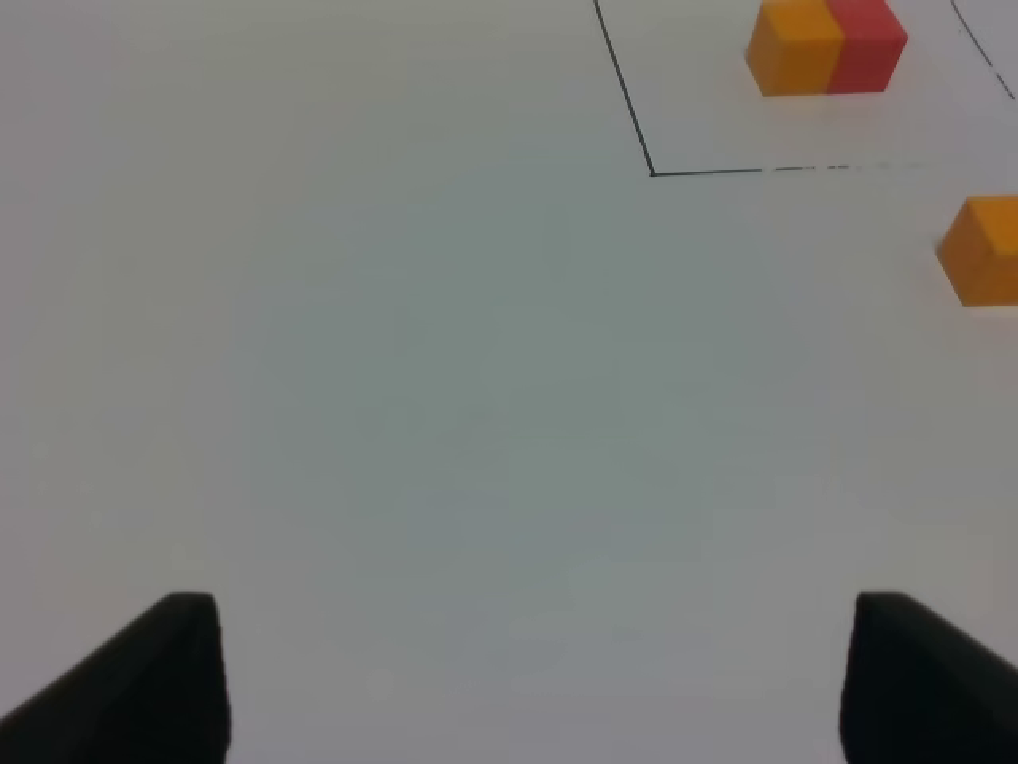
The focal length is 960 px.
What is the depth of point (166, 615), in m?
0.114
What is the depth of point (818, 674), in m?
0.342
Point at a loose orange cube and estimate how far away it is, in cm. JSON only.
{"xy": [983, 252], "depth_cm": 45.8}
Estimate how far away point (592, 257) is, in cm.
47.4
